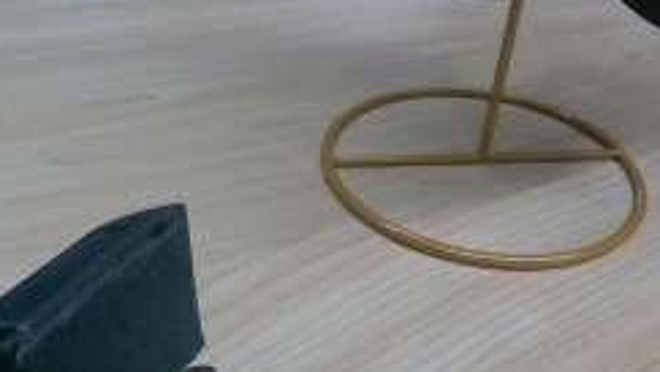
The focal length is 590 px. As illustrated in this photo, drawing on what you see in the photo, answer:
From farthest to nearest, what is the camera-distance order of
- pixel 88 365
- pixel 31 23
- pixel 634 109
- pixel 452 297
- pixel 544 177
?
pixel 31 23 → pixel 634 109 → pixel 544 177 → pixel 452 297 → pixel 88 365

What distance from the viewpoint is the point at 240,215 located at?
0.826 ft

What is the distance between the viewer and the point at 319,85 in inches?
14.16

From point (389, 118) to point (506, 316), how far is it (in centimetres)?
15.2

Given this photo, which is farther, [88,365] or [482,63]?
[482,63]

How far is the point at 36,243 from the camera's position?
0.777ft

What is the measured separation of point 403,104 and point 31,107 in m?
0.193

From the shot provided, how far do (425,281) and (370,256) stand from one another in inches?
0.95

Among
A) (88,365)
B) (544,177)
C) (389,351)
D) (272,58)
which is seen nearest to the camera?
(88,365)

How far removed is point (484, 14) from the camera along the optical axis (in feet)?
1.597

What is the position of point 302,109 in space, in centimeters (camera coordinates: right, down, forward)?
(-1.3, -4.1, 33.2)

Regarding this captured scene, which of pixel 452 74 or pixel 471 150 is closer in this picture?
pixel 471 150

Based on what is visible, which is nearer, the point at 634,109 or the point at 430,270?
the point at 430,270

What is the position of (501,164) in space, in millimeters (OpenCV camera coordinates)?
(87, -11, 289)

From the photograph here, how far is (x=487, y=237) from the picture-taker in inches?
9.42

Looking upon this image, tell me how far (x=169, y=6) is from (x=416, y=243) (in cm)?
31.8

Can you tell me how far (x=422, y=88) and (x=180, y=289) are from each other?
29.9 centimetres

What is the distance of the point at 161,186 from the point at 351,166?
0.084 meters

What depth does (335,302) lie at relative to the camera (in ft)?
0.688

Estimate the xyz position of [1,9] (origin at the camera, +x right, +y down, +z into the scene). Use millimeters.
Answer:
(-220, -120, 444)

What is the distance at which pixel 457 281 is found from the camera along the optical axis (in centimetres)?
21.8

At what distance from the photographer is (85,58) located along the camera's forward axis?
0.380m

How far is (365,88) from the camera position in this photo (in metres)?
0.360
